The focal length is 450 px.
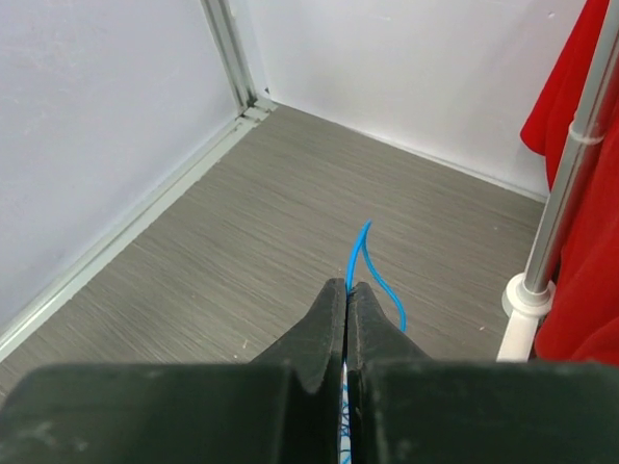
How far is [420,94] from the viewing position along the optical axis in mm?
606

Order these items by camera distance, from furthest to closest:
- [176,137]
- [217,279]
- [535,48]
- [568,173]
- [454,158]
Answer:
[176,137] > [454,158] > [217,279] > [535,48] > [568,173]

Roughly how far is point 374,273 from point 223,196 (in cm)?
26.9

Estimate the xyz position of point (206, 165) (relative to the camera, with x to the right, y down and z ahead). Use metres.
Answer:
(-0.160, -0.104, 0.732)

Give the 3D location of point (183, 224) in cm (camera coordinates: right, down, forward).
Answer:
(-17.7, -1.1, 66.1)

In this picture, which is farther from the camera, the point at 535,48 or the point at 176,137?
the point at 176,137

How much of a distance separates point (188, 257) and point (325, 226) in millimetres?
188

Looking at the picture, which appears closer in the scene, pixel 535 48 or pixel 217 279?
pixel 535 48

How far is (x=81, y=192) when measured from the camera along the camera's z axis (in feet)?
2.227

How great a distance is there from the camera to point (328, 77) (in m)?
0.695

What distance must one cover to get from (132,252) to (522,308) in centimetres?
50.9

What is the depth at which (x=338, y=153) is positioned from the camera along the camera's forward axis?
69.8 cm

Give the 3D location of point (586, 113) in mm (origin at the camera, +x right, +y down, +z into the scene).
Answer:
(188, -80, 287)

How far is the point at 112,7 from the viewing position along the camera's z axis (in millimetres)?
607

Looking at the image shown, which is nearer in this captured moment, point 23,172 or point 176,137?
point 23,172

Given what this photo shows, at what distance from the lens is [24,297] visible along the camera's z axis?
0.668 meters

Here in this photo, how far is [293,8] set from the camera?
0.642m

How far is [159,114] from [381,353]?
720 mm

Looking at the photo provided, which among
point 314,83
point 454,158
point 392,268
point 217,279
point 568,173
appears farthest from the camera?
point 314,83

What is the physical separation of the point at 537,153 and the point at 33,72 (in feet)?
2.050

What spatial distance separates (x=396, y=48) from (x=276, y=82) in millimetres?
268

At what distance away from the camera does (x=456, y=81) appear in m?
0.557

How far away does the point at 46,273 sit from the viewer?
0.682 metres
